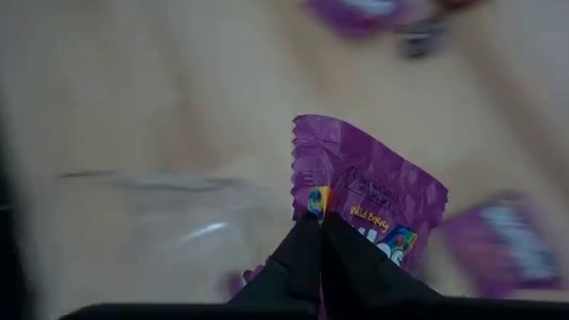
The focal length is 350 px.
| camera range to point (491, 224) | 268 millimeters. |
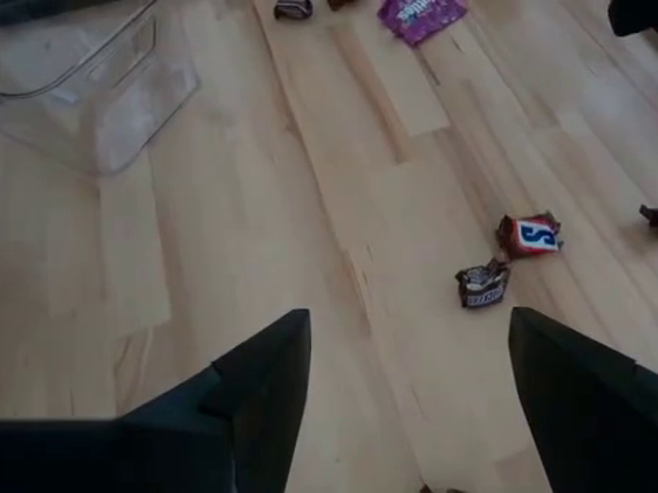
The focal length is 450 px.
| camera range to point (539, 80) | 424 millimeters. |
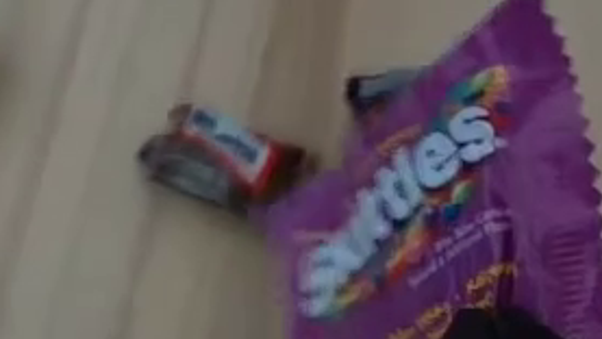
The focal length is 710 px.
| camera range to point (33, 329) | 210 millimeters. |
